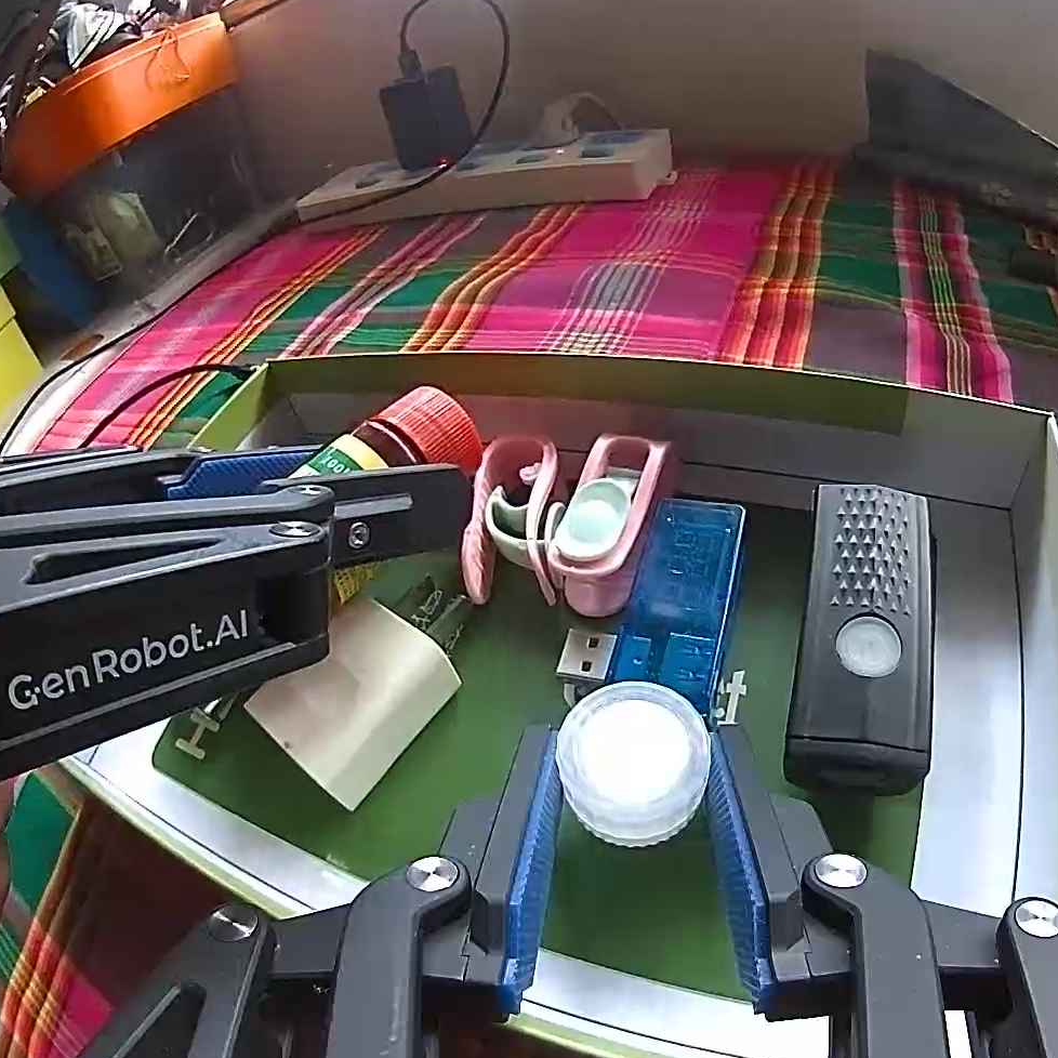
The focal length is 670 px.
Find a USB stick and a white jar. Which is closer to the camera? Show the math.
USB stick: pixel (675, 587), depth ≈ 14.3 cm
White jar: pixel (632, 755), depth ≈ 11.5 cm
Compare the depths: 11.5 < 14.3
Answer: white jar
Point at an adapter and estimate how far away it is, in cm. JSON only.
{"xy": [356, 709], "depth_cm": 12.8}
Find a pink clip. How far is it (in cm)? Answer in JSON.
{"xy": [570, 523], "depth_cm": 14.9}
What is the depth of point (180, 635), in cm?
6.2
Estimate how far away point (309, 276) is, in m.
0.337
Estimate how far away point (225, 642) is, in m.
0.067
